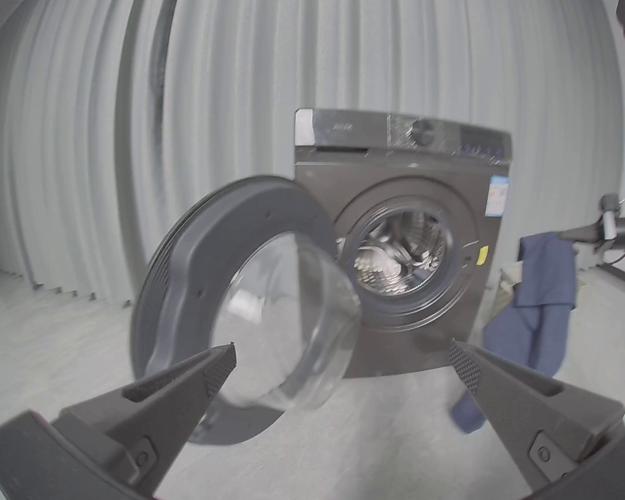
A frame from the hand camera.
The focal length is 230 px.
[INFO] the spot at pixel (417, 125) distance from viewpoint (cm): 43.5
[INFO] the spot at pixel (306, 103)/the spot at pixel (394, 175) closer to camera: spot at pixel (394, 175)
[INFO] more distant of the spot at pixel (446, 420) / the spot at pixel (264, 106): spot at pixel (264, 106)
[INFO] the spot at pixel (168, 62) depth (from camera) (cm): 75.6
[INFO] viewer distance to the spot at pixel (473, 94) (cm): 80.2
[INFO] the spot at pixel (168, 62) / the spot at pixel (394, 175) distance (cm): 114.2
